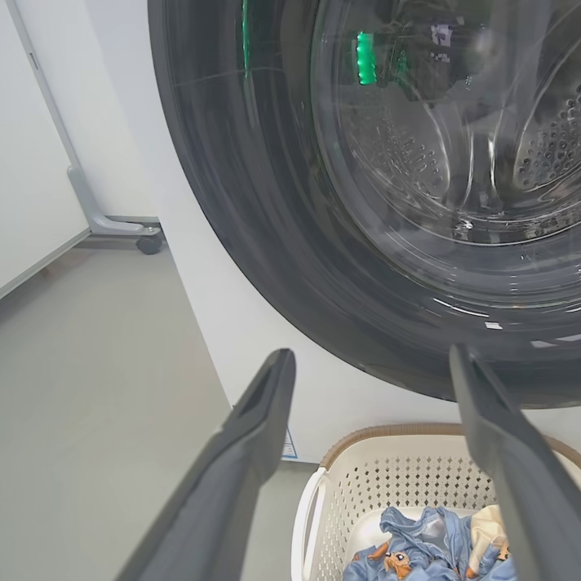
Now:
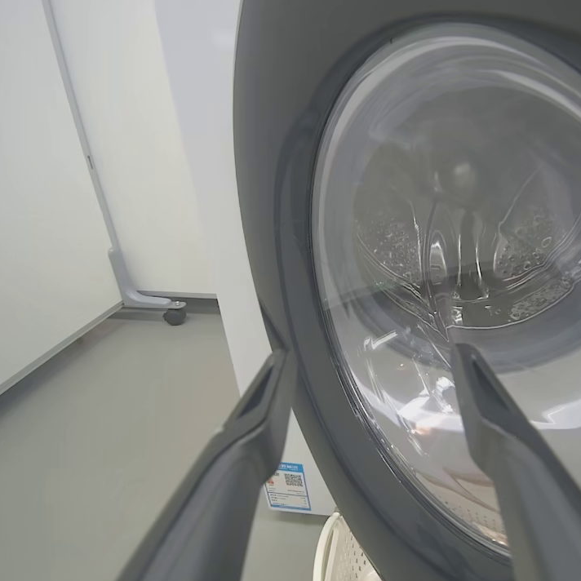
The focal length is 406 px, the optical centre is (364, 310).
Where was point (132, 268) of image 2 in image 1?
[97, 189]
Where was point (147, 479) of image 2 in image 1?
[116, 424]
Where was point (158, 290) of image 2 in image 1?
[128, 215]
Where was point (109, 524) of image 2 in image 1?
[74, 474]
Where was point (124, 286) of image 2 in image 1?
[89, 210]
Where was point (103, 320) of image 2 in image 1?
[68, 249]
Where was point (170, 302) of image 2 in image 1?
[142, 228]
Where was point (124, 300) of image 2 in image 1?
[91, 227]
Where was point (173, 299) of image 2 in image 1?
[145, 225]
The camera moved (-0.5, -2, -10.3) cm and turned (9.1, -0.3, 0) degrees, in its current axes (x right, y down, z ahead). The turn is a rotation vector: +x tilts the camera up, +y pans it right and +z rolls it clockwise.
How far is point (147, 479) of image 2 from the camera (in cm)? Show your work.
Same point in image 1: (116, 424)
Lens distortion: small
Corrected for the turn = (116, 424) rotated by (-9.1, 0.3, 0) degrees = (104, 497)
Shift in x = 104 − 147 = -43 px
Pixels from centre = 104 − 364 = -260 px
Depth = (focal length × move right − pixels from centre × move ahead) ÷ shift = (406 × (-0.5) − (-260) × (-10.3)) ÷ (-43) = (-203 − 2678) ÷ (-43) = -2881 ÷ (-43) = 67.0 cm
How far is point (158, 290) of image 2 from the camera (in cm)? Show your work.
Same point in image 1: (128, 215)
Lens distortion: small
Corrected for the turn = (128, 215) rotated by (-9.1, 0.3, 0) degrees = (136, 281)
Shift in x = 136 − 158 = -22 px
Pixels from centre = 136 − 364 = -228 px
Depth = (focal length × move right − pixels from centre × move ahead) ÷ shift = (406 × (-0.5) − (-228) × (-10.3)) ÷ (-22) = (-203 − 2348.4) ÷ (-22) = -2551.4 ÷ (-22) = 116.0 cm
